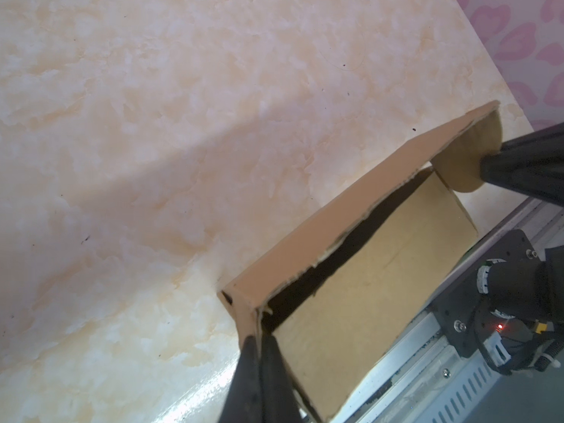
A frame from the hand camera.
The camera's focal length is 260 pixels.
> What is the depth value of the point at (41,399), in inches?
roughly 7.9 inches
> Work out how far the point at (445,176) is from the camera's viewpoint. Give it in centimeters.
roughly 16.5 centimeters
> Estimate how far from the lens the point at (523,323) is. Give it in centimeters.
roughly 37.9 centimeters
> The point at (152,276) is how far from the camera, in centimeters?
roughly 24.3 centimeters
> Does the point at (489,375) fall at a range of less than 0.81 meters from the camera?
yes
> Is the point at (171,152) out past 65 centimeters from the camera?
no
